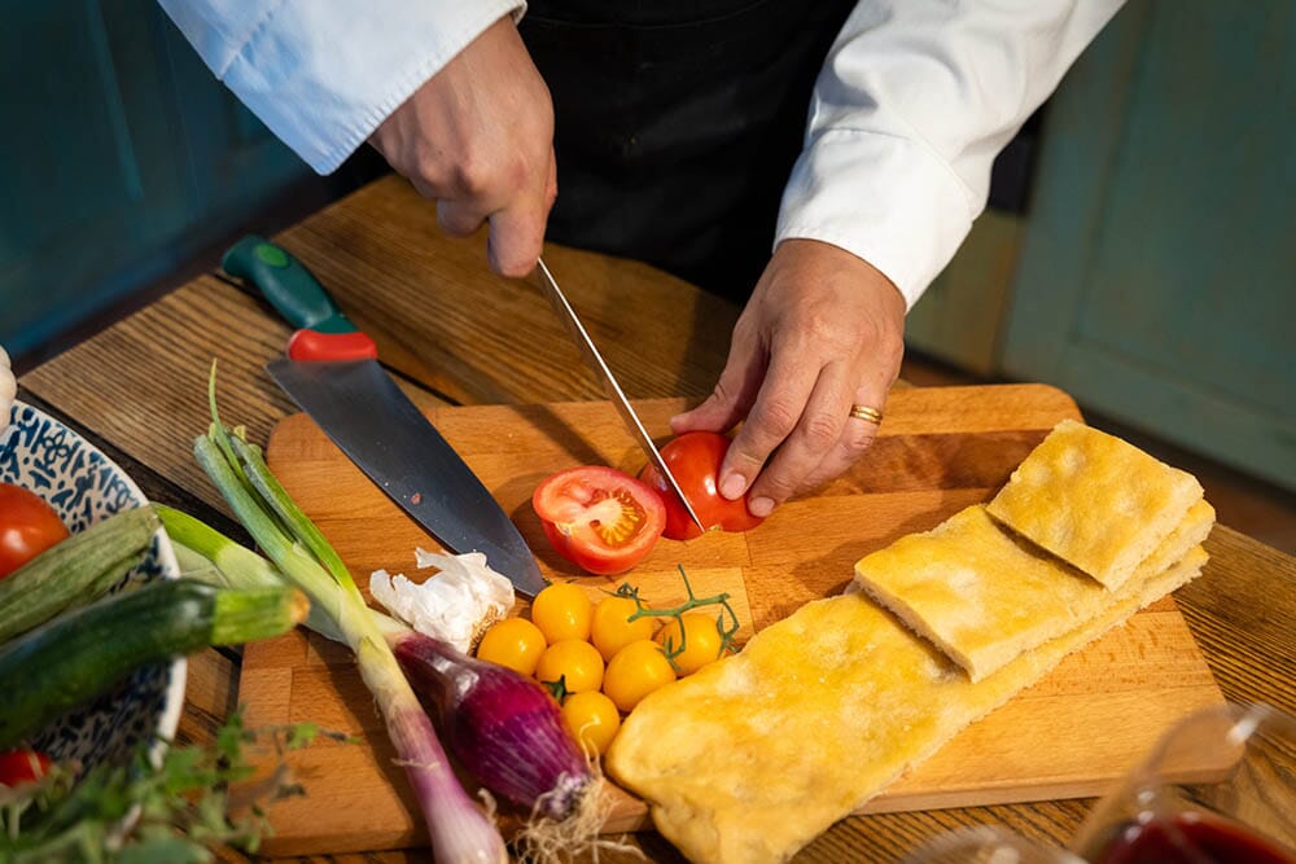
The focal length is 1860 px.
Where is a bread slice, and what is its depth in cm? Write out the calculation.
Location: (998, 587)
Endpoints: (874, 597), (1203, 540)
Size in the image = sqrt((1203 - 874)**2 + (597 - 540)**2) = 334 px
Actual size ~ 16.7 cm
Distance = focal length * actual size / size in the image = 1860 * 16.7 / 334 = 93.0 cm
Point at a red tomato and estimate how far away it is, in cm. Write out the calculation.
Location: (599, 517)
Endpoints: (532, 495), (659, 536)
Size in the image = sqrt((659 - 532)**2 + (536 - 495)**2) = 133 px
Actual size ~ 7.1 cm
Distance = focal length * actual size / size in the image = 1860 * 7.1 / 133 = 99.3 cm
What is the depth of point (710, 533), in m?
1.018
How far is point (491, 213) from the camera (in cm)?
98.5
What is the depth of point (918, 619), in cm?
90.4
